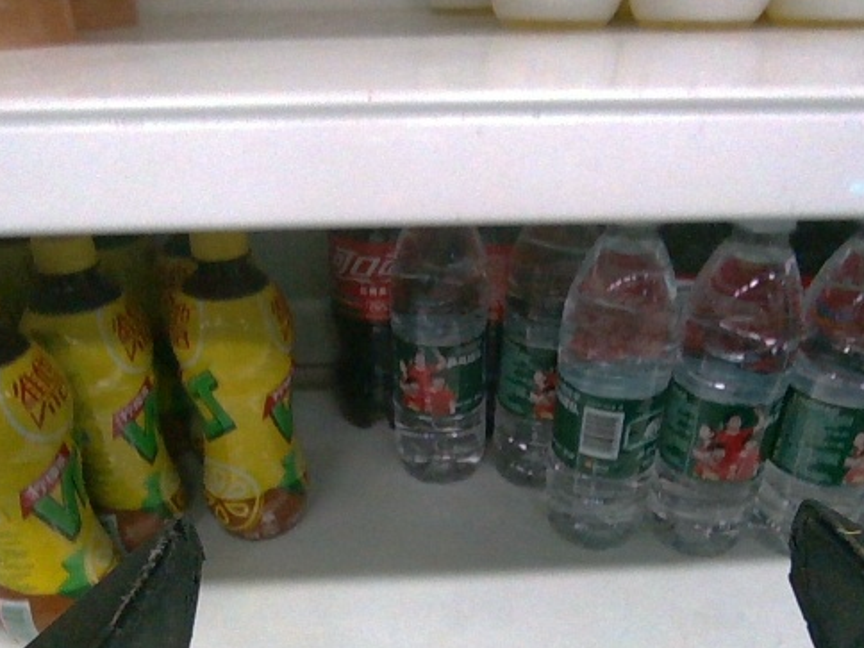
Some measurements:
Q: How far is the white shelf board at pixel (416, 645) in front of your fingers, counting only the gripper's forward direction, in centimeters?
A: About 19.0 cm
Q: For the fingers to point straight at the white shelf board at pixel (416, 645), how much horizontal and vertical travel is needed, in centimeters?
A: Left 1.3 cm, then down 24.8 cm
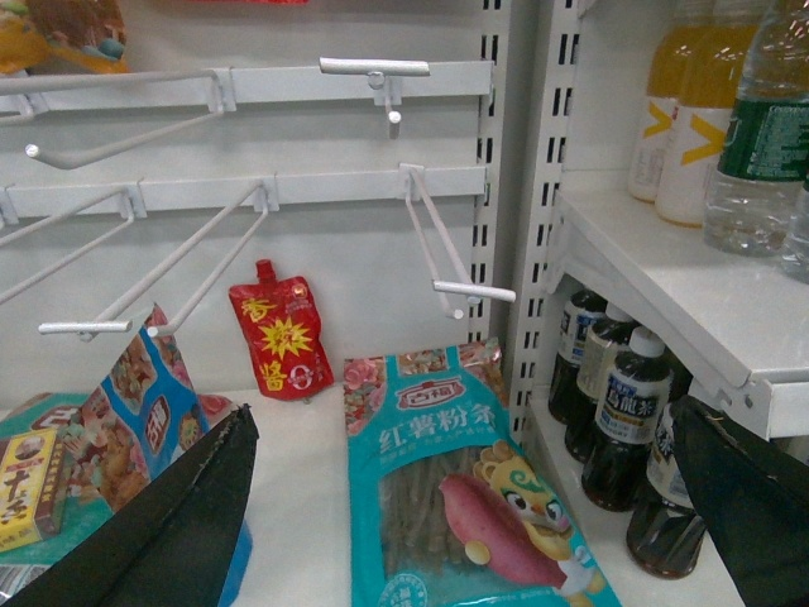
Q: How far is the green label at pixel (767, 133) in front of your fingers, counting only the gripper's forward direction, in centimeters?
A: About 29.6 cm
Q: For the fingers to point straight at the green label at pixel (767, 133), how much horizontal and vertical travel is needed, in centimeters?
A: Right 24.2 cm, then up 0.3 cm
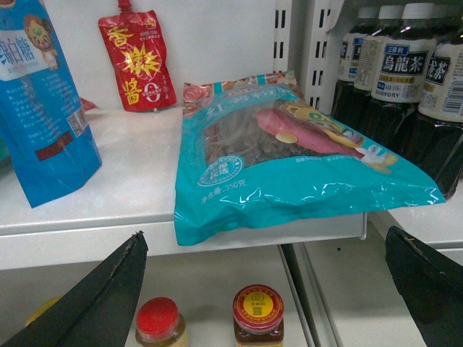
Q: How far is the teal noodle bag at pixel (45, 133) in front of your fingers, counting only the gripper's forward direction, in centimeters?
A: About 15.7 cm
